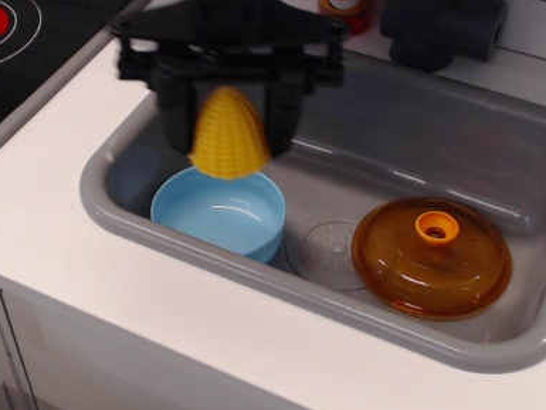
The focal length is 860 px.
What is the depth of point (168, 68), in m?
0.373
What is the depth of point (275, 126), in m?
0.390
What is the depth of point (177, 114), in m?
0.389
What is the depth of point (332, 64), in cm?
37.4
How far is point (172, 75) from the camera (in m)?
0.373
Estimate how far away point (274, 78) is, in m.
0.372
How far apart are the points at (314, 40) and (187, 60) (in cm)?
5.8
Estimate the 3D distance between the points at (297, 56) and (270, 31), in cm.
1.6
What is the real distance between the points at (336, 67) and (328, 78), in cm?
0.6
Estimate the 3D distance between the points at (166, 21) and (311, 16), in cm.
6.2
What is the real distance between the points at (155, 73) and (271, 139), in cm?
6.3
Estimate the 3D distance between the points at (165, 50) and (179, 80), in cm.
1.5
